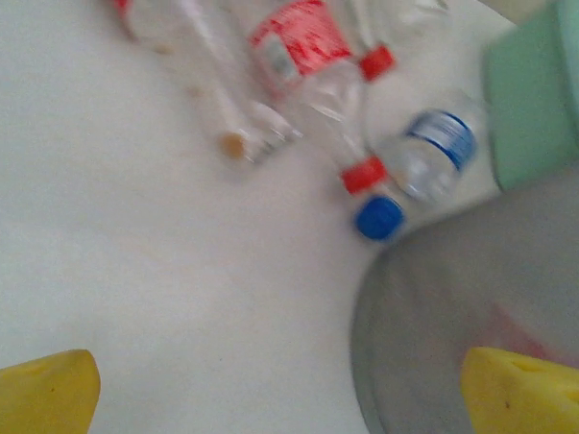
**Question:** The mint-green case near <536, 94>, left or right of the fingertips, and how much in m?
**Answer:** Should be 0.259 m to the right.

**Question:** Is the bin near <445, 325> within a radius of 0.07 m around the gripper fingertips? Write 1 for yes and 0 for no.
**Answer:** 0

**Question:** remaining end effector advance to the mint-green case near <536, 94> in m?
**Answer:** Something like 0.326 m.

**Question:** How far is the mint-green case near <536, 94> displaced vertically from the end effector's aim, in the end effector frame in m?
**Answer:** Move 0.031 m up.

